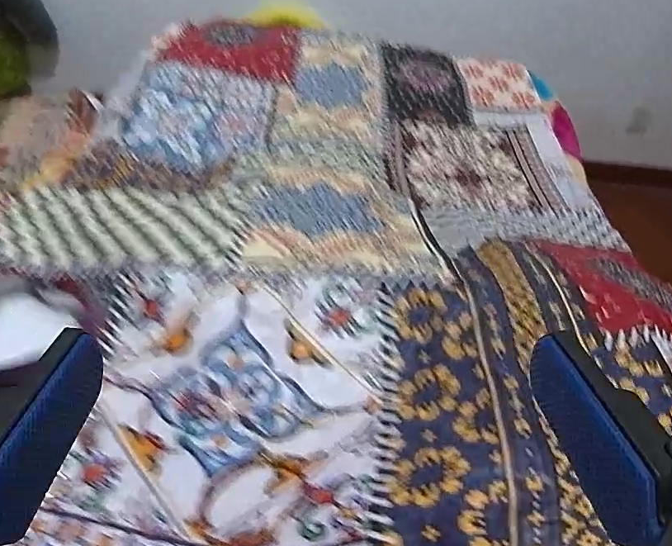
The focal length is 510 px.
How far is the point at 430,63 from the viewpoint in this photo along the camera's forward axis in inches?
32.75

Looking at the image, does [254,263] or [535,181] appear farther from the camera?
[535,181]

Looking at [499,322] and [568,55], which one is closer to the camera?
[499,322]

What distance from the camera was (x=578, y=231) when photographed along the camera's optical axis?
1.788 ft

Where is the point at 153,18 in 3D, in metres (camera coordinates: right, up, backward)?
(-0.611, 0.836, -1.476)

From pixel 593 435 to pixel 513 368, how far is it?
8.56 inches

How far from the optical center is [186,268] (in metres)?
0.382

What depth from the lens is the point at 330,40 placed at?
2.803 ft

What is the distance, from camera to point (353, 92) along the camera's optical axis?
0.771 m

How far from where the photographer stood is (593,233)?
543 millimetres

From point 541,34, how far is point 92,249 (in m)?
1.523

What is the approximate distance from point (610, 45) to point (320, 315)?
159.2 centimetres

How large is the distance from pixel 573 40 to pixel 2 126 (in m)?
1.698

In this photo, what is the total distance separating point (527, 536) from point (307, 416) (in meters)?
0.161

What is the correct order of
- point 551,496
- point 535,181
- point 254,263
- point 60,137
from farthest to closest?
1. point 60,137
2. point 535,181
3. point 254,263
4. point 551,496

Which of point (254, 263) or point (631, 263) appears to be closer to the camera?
point (254, 263)

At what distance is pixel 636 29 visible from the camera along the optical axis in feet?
4.430

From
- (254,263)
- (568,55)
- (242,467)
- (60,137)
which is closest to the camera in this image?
(242,467)

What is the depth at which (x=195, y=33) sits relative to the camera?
2.716ft

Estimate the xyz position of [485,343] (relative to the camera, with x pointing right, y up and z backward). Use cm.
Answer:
(9.5, -4.6, -31.5)

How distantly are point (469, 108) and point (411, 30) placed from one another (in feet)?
2.782

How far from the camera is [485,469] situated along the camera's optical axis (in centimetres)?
23.4

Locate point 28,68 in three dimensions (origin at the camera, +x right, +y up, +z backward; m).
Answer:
(-1.169, 0.735, -1.564)
